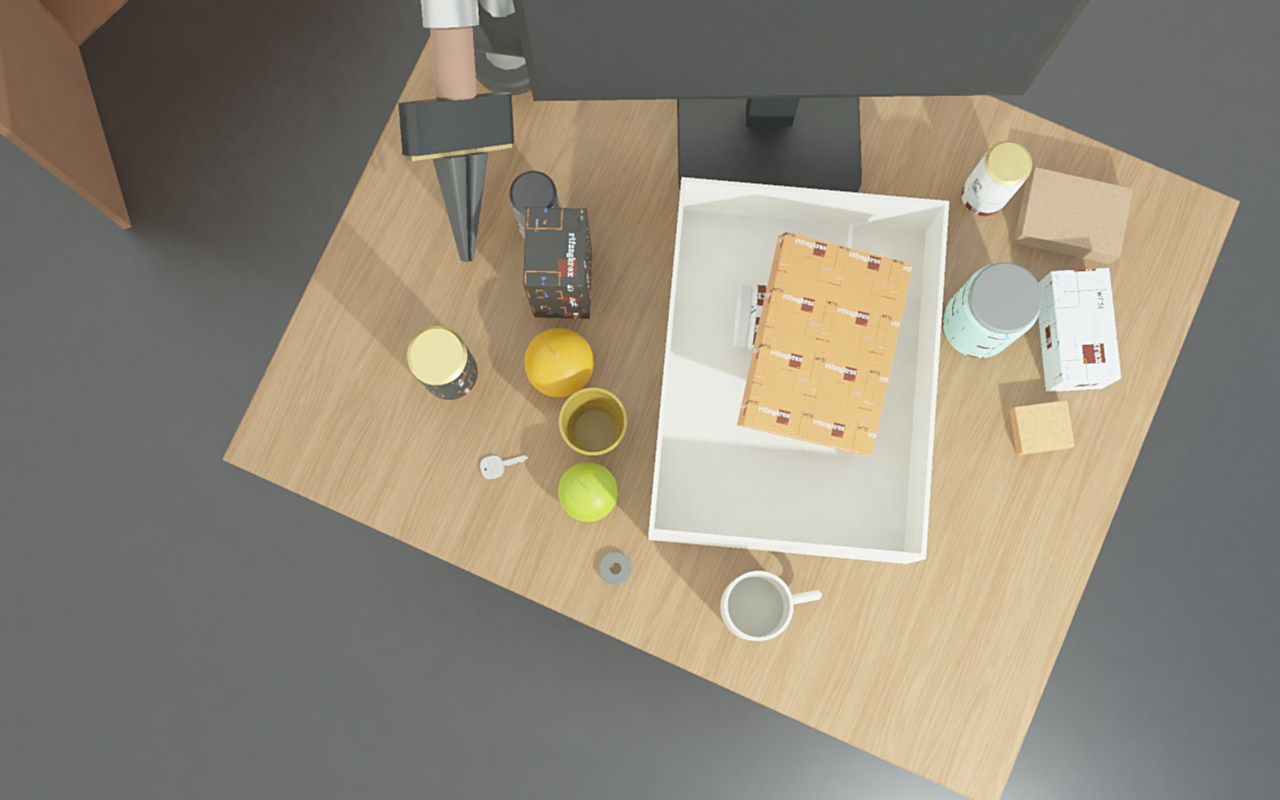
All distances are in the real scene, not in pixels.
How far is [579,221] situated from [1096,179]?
2.118 feet

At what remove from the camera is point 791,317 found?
1706 mm

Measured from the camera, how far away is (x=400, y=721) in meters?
2.615

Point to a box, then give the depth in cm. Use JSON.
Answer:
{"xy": [1073, 215], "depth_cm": 180.4}

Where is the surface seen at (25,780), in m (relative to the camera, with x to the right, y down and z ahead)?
(-1.037, 0.642, 2.602)

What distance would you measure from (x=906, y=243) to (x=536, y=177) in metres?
0.454

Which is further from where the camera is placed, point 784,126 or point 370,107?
point 370,107

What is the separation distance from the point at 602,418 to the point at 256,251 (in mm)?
1163

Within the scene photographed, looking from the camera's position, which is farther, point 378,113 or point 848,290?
point 378,113

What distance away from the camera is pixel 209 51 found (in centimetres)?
279.3

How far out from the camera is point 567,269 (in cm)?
166.1

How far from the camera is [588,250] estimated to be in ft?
5.712

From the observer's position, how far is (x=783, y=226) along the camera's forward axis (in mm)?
1843

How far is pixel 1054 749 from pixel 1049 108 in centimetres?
112.8

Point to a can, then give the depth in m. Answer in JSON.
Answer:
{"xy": [442, 362], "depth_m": 1.698}

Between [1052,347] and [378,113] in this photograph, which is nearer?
[1052,347]

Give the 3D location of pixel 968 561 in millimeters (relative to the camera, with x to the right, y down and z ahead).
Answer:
(381, 187, 1786)

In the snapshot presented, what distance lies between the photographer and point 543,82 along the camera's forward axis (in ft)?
5.469

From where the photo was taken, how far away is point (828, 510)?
1.792 metres
